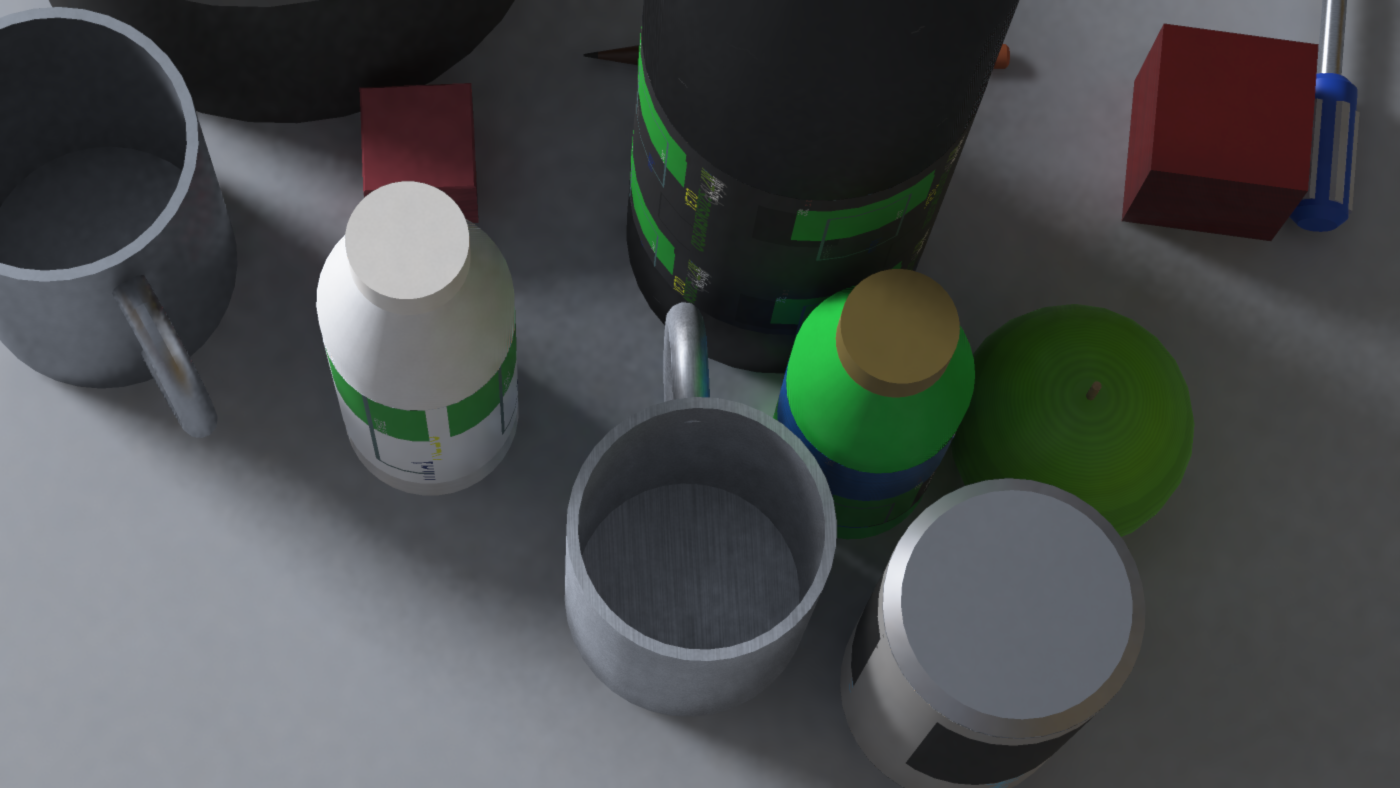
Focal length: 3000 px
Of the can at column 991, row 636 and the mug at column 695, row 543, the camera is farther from the mug.
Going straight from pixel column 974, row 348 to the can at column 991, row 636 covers 165 millimetres.
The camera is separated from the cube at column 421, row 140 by 865 millimetres.
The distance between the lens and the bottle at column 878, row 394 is 758 millimetres.
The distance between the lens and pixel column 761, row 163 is 719 millimetres.
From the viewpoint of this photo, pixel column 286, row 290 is 884 millimetres away.
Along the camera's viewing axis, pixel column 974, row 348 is 890 millimetres out.
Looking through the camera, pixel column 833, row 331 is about 770 millimetres away.
